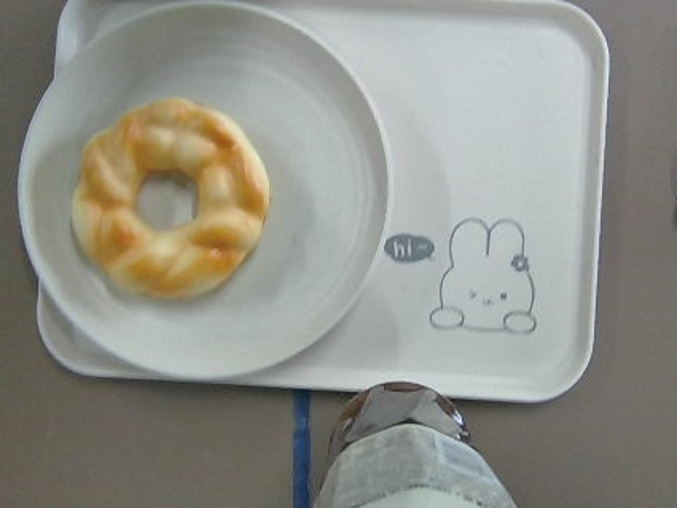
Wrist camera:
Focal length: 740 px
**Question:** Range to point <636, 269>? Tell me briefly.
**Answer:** Estimated at 0.413 meters.

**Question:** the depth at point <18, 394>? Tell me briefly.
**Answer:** Around 0.426 meters.

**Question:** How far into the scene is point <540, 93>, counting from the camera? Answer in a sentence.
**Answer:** The camera is 0.415 meters from point <540, 93>.

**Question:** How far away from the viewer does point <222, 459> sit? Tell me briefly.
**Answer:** Looks like 0.421 meters.

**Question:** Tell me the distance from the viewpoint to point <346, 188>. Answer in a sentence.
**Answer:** That's 0.410 meters.

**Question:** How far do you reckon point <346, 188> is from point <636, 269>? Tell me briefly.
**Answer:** 0.171 meters

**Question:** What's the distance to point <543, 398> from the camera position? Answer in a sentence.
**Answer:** Point <543, 398> sits about 0.403 meters away.

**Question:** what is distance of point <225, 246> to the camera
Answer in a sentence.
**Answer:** The depth is 0.389 meters.

